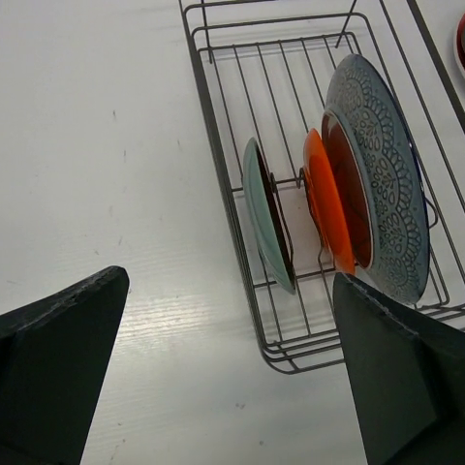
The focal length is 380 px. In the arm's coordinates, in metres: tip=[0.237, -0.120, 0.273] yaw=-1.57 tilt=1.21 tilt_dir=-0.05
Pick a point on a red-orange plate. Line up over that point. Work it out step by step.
Red-orange plate: at (324, 198)
Where the gripper would land: (206, 331)
Offset right in the picture ~ 0.087 m
Offset up in the picture ~ 0.096 m
Picture right, in the arm's axes = (cos(yaw), sin(yaw)) = (cos(-1.57), sin(-1.57)) = (0.001, -1.000)
Picture up, in the arm's axes = (-sin(yaw), cos(yaw)) = (1.000, 0.001)
Move = offset right * picture right + offset up * picture up = 0.087 * (0.001, -1.000) + 0.096 * (1.000, 0.001) = (0.096, -0.087) m
Target = tip + move = (0.237, -0.120) + (0.096, -0.087) = (0.333, -0.207) m
Length of the move = sqrt(0.096**2 + (-0.087)**2) = 0.130 m
Lined up already (within 0.02 m)? 0.130 >= 0.02, so no
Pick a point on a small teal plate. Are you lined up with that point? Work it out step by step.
Small teal plate: at (257, 188)
Where the gripper would land: (206, 331)
Offset right in the picture ~ 0.031 m
Offset up in the picture ~ 0.098 m
Picture right, in the arm's axes = (cos(yaw), sin(yaw)) = (cos(-1.57), sin(-1.57)) = (0.001, -1.000)
Picture up, in the arm's axes = (-sin(yaw), cos(yaw)) = (1.000, 0.001)
Move = offset right * picture right + offset up * picture up = 0.031 * (0.001, -1.000) + 0.098 * (1.000, 0.001) = (0.098, -0.031) m
Target = tip + move = (0.237, -0.120) + (0.098, -0.031) = (0.335, -0.151) m
Length of the move = sqrt(0.098**2 + (-0.031)**2) = 0.103 m
Lined up (within 0.02 m)? 0.103 >= 0.02, so no
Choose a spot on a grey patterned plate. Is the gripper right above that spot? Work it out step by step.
Grey patterned plate: at (357, 91)
Where the gripper would land: (206, 331)
Offset right in the picture ~ 0.093 m
Offset up in the picture ~ 0.148 m
Picture right, in the arm's axes = (cos(yaw), sin(yaw)) = (cos(-1.57), sin(-1.57)) = (0.001, -1.000)
Picture up, in the arm's axes = (-sin(yaw), cos(yaw)) = (1.000, 0.001)
Move = offset right * picture right + offset up * picture up = 0.093 * (0.001, -1.000) + 0.148 * (1.000, 0.001) = (0.148, -0.093) m
Target = tip + move = (0.237, -0.120) + (0.148, -0.093) = (0.385, -0.213) m
Length of the move = sqrt(0.148**2 + (-0.093)**2) = 0.175 m
Lined up (within 0.02 m)? 0.175 >= 0.02, so no
